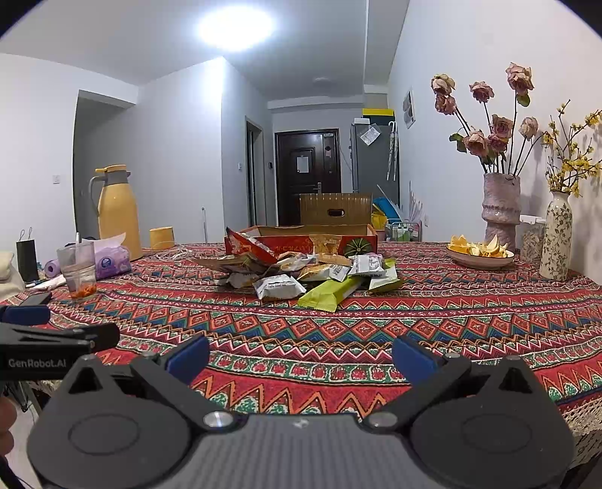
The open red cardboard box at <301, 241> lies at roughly 22.5 inches from the camera.
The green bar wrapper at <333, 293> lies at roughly 15.1 inches from the camera.
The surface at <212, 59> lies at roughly 100.1 inches from the camera.
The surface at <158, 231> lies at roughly 36.7 inches from the camera.
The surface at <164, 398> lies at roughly 2.4 inches from the camera.
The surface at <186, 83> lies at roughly 104.6 inches from the camera.
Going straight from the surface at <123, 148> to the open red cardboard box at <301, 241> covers 150.5 inches.
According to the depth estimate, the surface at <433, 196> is 69.7 inches from the camera.
